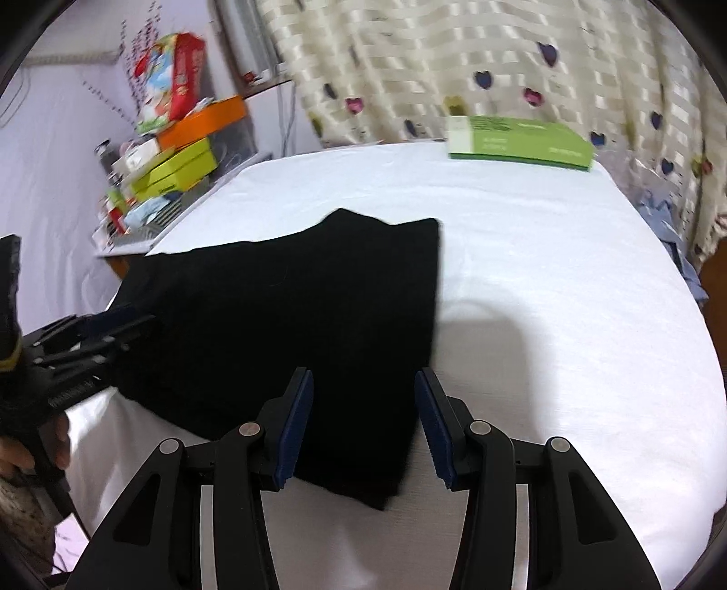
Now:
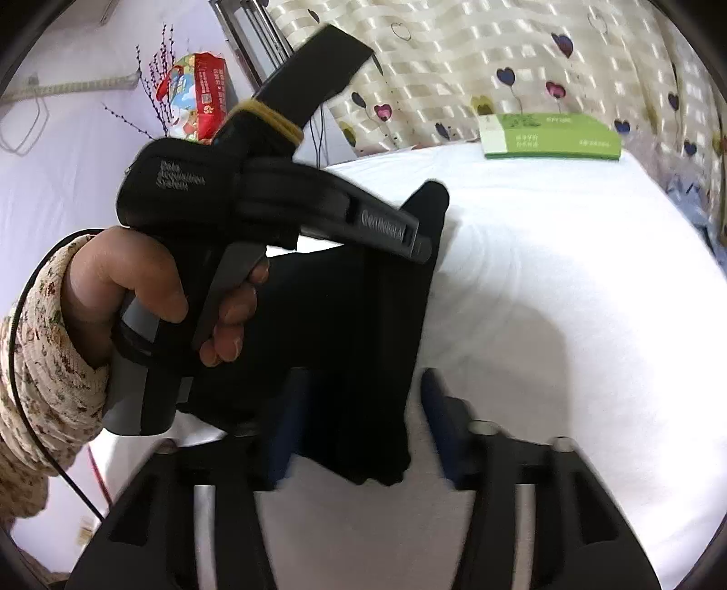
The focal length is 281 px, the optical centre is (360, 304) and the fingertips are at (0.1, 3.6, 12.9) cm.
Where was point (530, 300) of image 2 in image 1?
[479, 300]
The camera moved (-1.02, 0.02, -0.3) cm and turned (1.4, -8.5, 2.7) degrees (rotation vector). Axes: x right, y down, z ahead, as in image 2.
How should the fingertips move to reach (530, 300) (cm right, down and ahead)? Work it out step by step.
Match in image 1: (479, 300)
Lens distortion: too large to triangulate
Depth by eye ≈ 17.1 cm
Right of the camera ≈ 11.8 cm
Down from the camera ≈ -0.3 cm
From the fingertips = (right, down, depth) - fingertips = (11.8, -0.3, 17.1) - (0.1, 3.6, 12.9) = (11.7, -3.9, 4.2) cm
Would closing now pinch that exact spot? no
